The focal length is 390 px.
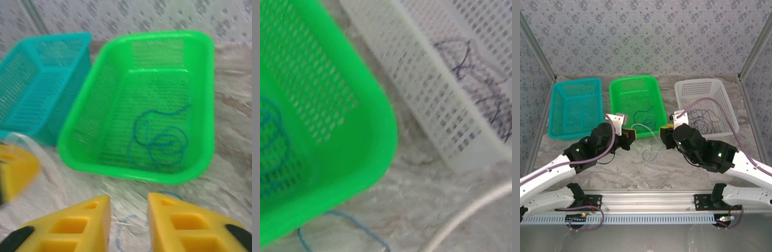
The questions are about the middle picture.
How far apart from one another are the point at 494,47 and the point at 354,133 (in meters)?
0.338

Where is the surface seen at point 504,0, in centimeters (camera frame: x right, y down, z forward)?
(16.9, -17.9, 55.9)

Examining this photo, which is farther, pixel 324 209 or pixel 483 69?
pixel 483 69

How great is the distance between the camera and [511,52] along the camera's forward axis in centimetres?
56.0

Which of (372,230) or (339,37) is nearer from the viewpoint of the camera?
(339,37)

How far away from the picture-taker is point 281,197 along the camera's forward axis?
32.8 centimetres

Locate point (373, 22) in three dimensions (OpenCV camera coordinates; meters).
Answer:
(-0.014, -0.117, 0.442)

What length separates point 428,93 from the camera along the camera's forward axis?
0.401 metres

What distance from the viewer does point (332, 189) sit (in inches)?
9.80

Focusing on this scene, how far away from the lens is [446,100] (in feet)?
1.250

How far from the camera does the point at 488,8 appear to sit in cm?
57.6

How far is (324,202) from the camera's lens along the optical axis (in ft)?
0.795

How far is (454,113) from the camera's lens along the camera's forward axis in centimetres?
37.6

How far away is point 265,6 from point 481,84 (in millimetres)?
309

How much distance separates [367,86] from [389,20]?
12.4cm

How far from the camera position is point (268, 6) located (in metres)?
0.362

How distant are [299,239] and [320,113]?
111 millimetres

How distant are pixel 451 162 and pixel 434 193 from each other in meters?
0.040

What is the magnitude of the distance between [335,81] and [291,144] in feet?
0.255

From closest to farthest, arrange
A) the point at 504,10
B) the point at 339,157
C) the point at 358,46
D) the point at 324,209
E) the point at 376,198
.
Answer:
1. the point at 324,209
2. the point at 339,157
3. the point at 376,198
4. the point at 358,46
5. the point at 504,10

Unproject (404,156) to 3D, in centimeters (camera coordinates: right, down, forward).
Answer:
(2.1, 3.3, 42.0)

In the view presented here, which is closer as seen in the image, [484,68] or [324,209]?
[324,209]

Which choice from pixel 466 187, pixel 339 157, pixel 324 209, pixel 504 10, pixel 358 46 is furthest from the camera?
pixel 504 10
